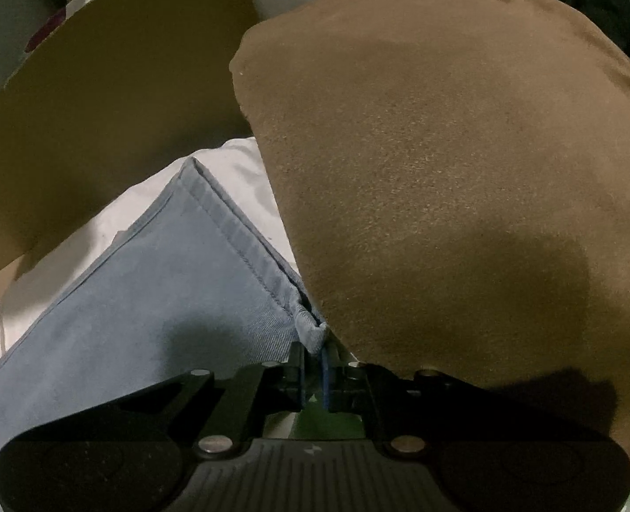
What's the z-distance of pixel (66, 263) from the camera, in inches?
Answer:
11.4
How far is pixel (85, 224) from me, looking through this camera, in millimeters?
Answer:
318
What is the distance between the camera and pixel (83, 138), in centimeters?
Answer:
26.8
